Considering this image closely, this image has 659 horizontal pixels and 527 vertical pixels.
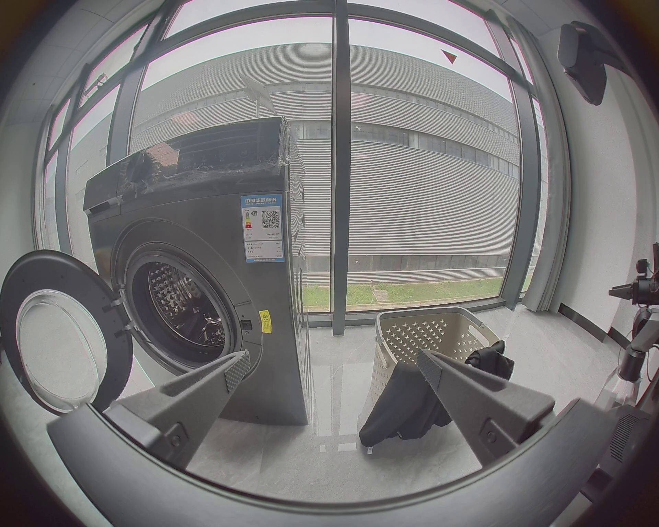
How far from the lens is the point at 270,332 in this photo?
0.34 metres

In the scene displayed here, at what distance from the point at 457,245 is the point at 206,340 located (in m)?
1.41

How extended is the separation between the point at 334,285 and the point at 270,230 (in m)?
0.64

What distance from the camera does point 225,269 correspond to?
11.65 inches

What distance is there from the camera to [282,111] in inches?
28.53

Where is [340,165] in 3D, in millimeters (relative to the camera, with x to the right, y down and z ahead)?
(49, -425, 714)

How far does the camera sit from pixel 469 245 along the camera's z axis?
1.04 m

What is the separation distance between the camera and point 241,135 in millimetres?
225

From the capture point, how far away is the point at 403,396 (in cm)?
35.3

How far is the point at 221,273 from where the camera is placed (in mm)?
300

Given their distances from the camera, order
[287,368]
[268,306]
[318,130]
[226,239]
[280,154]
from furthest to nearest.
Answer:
[318,130] > [287,368] > [268,306] > [226,239] > [280,154]

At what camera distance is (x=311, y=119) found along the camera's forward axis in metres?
0.75

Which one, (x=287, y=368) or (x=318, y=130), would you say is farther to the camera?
(x=318, y=130)

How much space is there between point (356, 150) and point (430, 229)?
0.63 metres

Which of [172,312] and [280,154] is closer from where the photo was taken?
[280,154]

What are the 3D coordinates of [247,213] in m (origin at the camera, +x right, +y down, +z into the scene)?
(-0.130, -0.079, 0.265)

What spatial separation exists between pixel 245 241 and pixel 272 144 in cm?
16.1
